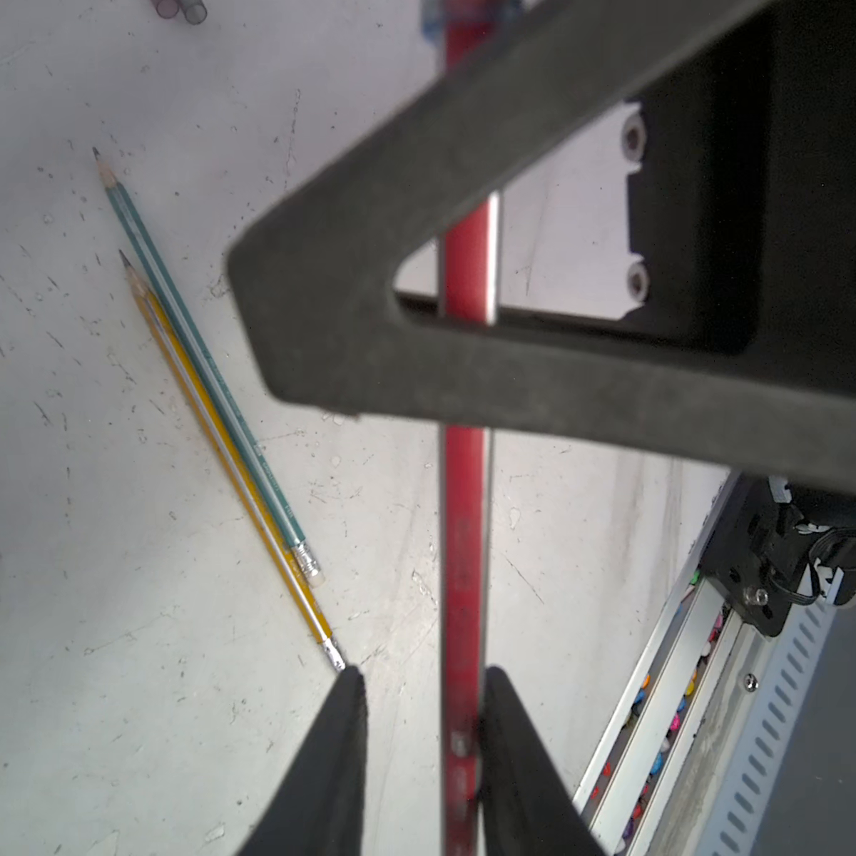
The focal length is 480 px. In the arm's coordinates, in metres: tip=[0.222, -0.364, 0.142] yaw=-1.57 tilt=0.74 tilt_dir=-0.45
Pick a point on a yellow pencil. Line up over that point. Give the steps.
Yellow pencil: pixel (152, 310)
Where the gripper would land: (431, 694)
Offset right in the image ≈ -0.074 m
Offset up in the image ≈ 0.109 m
Image right, in the arm's axes = (cos(yaw), sin(yaw)) = (cos(-1.57), sin(-1.57)) = (0.001, -1.000)
Image up, in the arm's axes = (-sin(yaw), cos(yaw)) = (1.000, 0.001)
Move = offset right · image right + offset up · image up = -0.074 · (0.001, -1.000) + 0.109 · (1.000, 0.001) = (0.109, 0.074) m
Target = tip + move = (0.222, -0.364) + (0.109, 0.074) = (0.331, -0.290) m
Distance to move = √(0.109² + 0.074²) = 0.132 m
Lined up before moving (within 0.02 m)? 0.132 ≥ 0.02, so no
